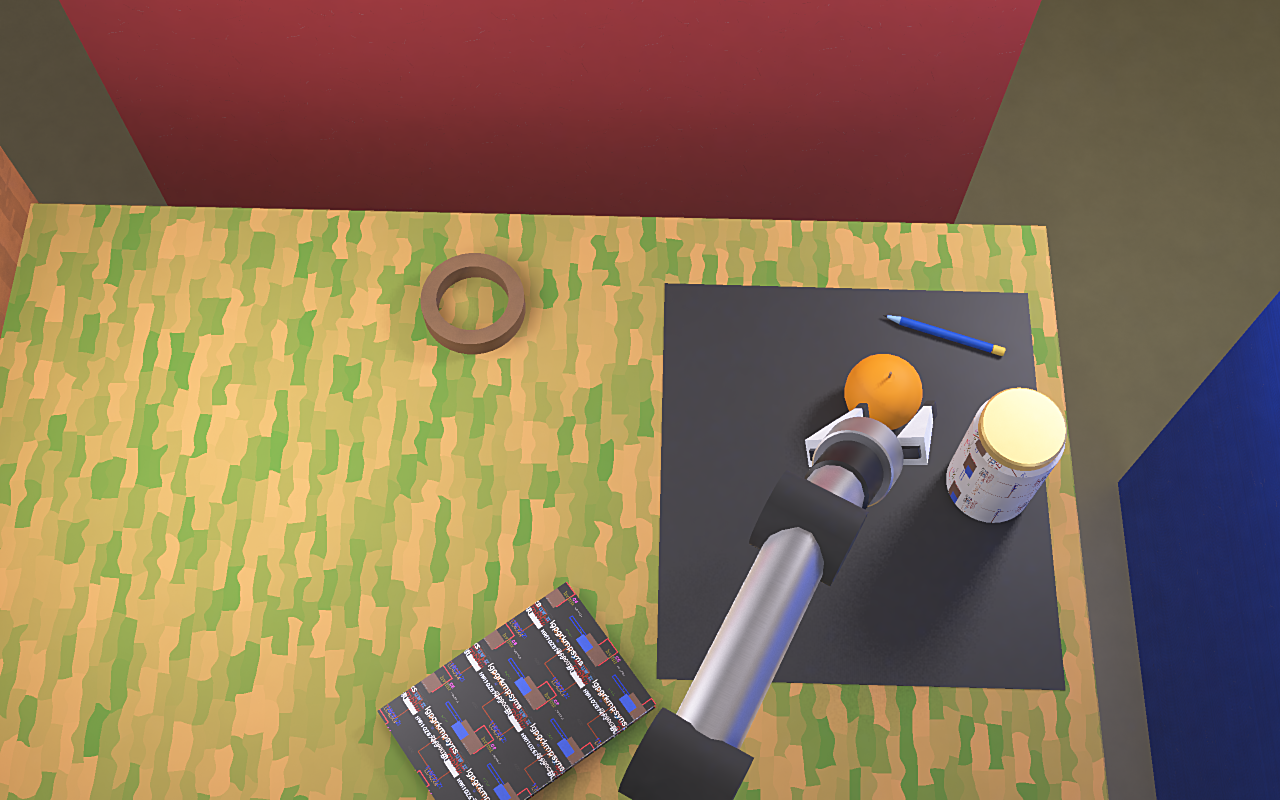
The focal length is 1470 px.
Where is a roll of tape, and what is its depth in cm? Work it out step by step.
Location: (470, 270)
Edges: (422, 310), (523, 296)
Size in pixels = sqrt((523 - 422)^2 + (310 - 296)^2) = 102 px
Real size: about 10.6 cm
Distance from the camera = focal length * real size / size in pixels = 1470 * 10.6 / 102 = 152.8 cm
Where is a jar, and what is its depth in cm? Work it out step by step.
Location: (1006, 454)
Edges: (966, 433), (1046, 477)
Size in pixels = sqrt((1046 - 966)^2 + (477 - 433)^2) = 91 px
Real size: about 8.2 cm
Distance from the camera = focal length * real size / size in pixels = 1470 * 8.2 / 91 = 132.5 cm
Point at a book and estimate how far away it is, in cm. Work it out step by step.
Location: (518, 705)
Edges: (420, 777), (612, 646)
Size in pixels = sqrt((612 - 420)^2 + (777 - 646)^2) = 232 px
Real size: about 21.3 cm
Distance from the camera = focal length * real size / size in pixels = 1470 * 21.3 / 232 = 135.0 cm
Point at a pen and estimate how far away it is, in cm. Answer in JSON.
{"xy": [948, 335], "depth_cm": 154.4}
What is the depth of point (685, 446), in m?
1.50
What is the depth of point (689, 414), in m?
1.51
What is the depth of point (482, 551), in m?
1.45
